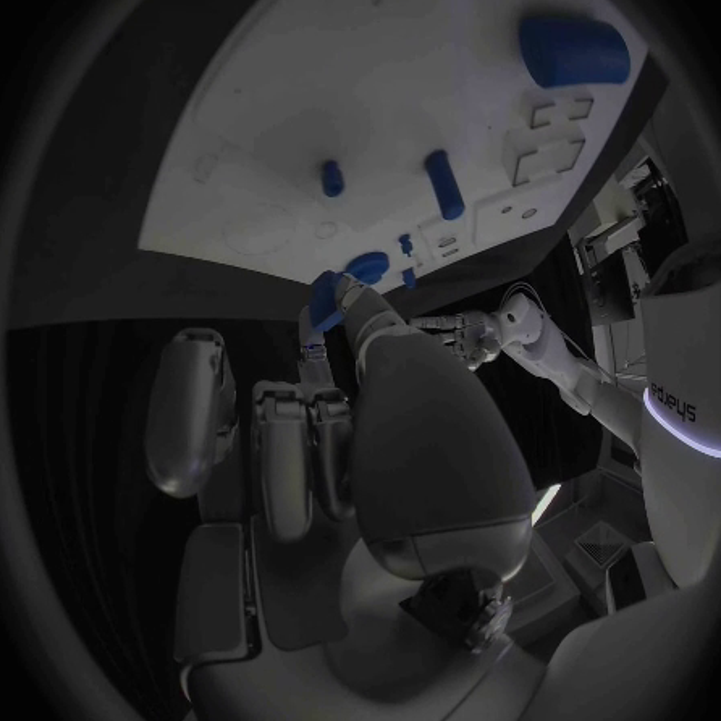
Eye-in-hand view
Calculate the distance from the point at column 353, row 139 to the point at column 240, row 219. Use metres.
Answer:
Around 0.102m, point to point.
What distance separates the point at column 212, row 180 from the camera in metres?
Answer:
I'd say 0.102m.
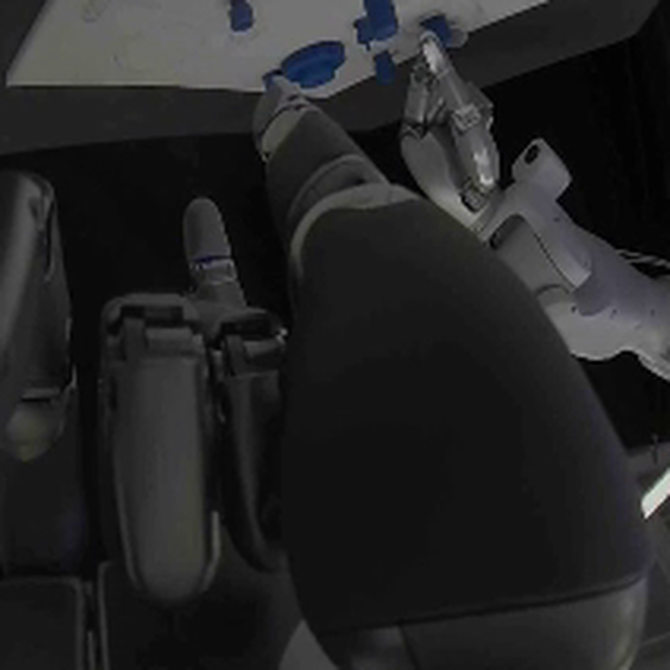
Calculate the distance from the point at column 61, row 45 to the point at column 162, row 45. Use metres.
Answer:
Around 0.072m, point to point.
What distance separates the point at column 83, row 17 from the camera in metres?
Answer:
I'd say 0.178m.
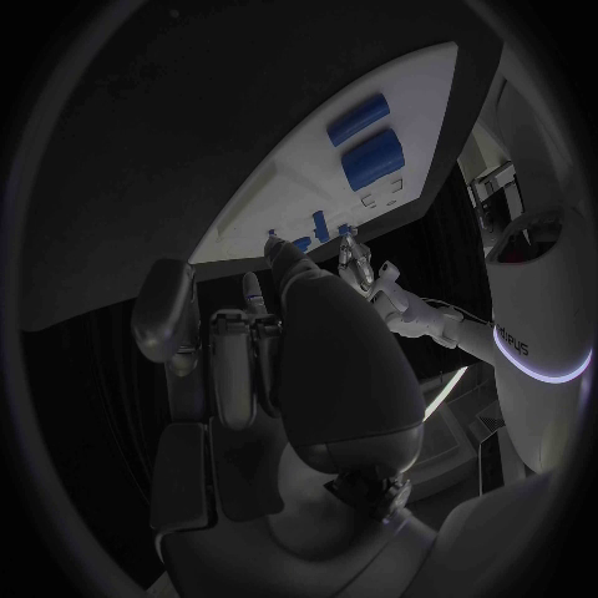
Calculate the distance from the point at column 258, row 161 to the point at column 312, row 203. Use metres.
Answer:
Around 0.094m, point to point.
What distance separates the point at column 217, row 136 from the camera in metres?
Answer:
I'd say 0.096m.
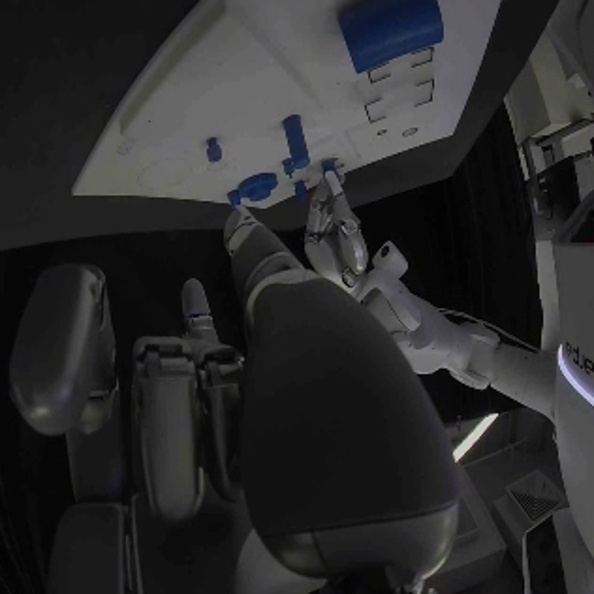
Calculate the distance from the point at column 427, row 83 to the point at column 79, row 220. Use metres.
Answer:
Around 0.421m, point to point.
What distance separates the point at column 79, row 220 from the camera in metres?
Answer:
I'd say 0.255m.
